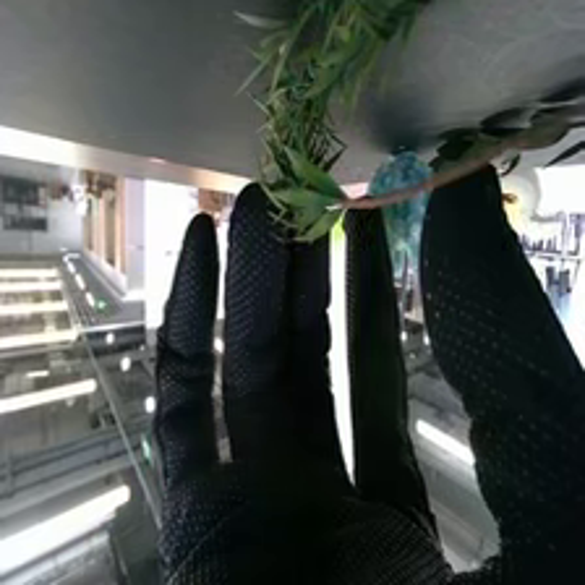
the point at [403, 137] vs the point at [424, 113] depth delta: 2.9 cm
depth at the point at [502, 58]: 7.8 cm
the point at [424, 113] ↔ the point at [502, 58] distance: 3.8 cm
